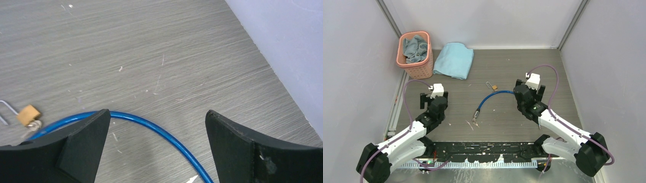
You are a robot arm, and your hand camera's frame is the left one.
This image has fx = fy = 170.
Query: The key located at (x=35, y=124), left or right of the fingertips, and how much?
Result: For the key located at (x=35, y=124): 20.8 centimeters to the left.
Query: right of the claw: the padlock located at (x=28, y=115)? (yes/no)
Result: No.
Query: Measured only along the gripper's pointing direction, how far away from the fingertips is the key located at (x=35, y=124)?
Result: 5.6 centimeters more.
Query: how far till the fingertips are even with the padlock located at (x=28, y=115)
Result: Close to 6.8 centimeters.
